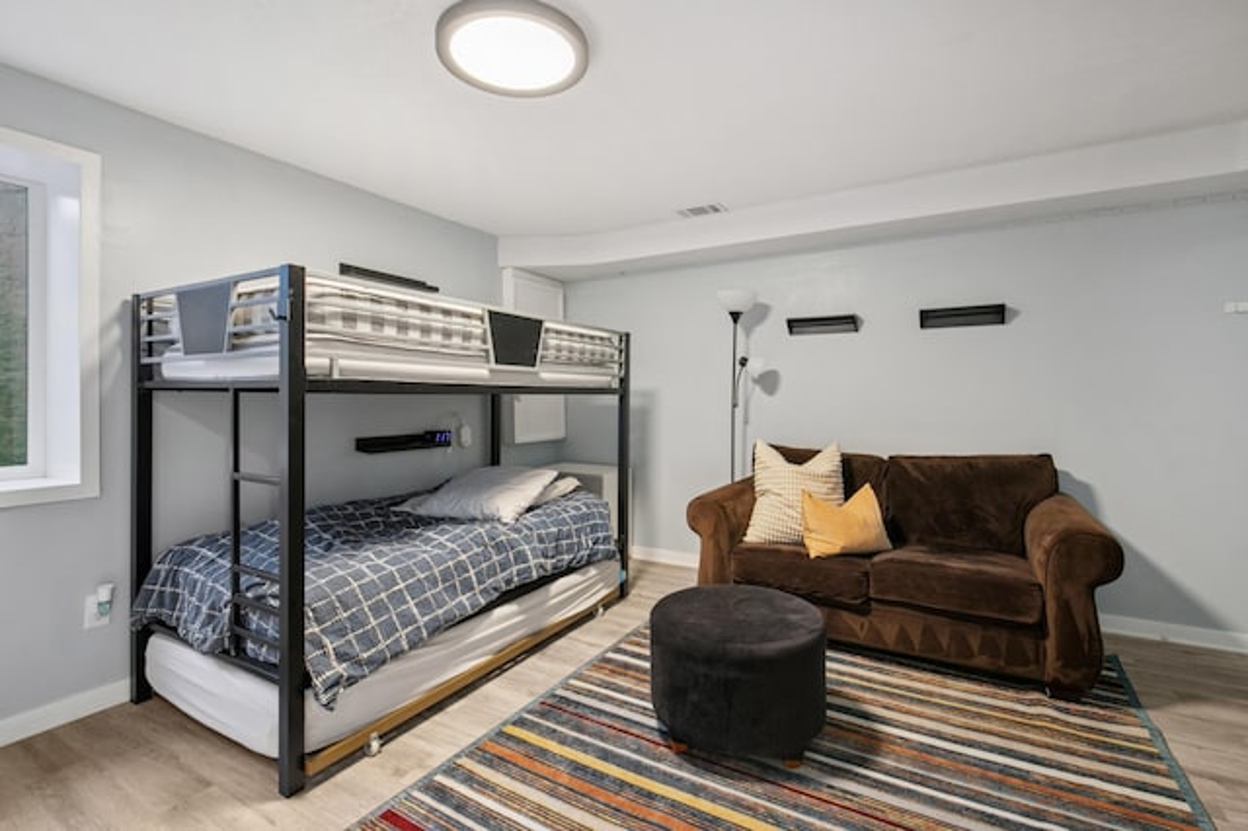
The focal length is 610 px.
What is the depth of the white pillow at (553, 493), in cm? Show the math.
Endpoints: (531, 504), (581, 484)
Real span ~ 31.2 cm
Apparent span = sqrt((581 - 531)**2 + (504 - 484)**2) = 54 px
Distance = focal length * real span / apparent span = 610 * 31.2 / 54 = 352.4 cm
